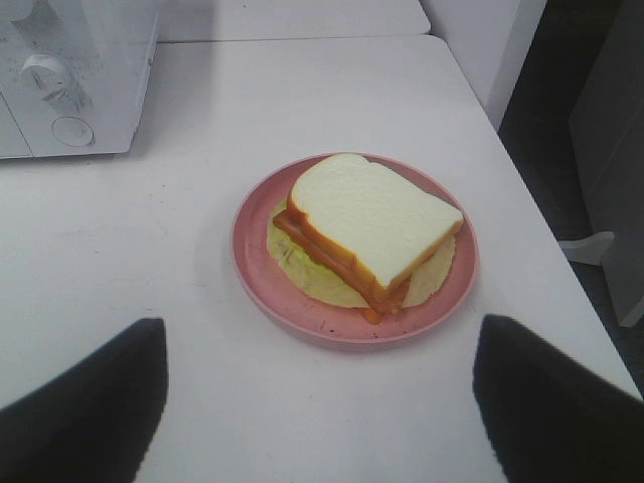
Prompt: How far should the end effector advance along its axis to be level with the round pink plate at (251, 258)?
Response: 29.3 centimeters

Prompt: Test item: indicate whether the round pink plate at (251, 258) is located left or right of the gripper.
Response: Left

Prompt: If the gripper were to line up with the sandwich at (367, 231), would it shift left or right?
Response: Right

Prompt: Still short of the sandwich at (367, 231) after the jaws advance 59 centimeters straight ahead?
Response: No

